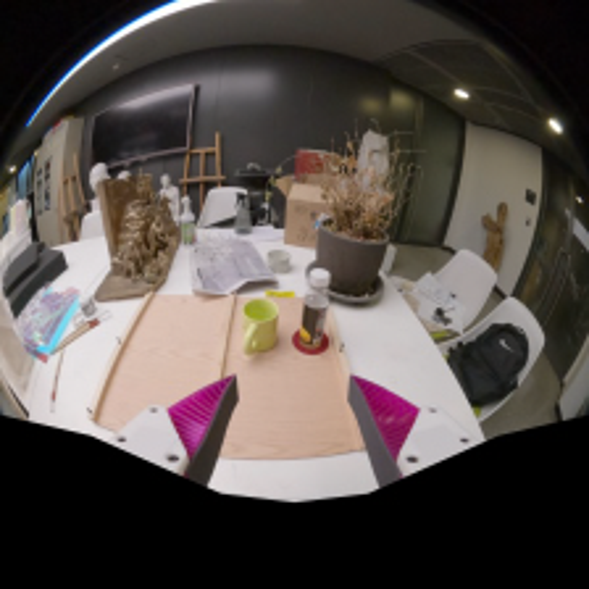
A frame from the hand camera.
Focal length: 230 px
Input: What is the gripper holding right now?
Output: Nothing, it's empty
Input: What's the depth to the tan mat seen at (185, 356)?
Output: Approx. 18.5 inches
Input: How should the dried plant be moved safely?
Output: Hold the pot, not the brittle stems
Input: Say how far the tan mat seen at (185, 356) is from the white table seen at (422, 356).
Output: Approx. 23.5 inches
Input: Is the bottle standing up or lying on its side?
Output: Standing upright
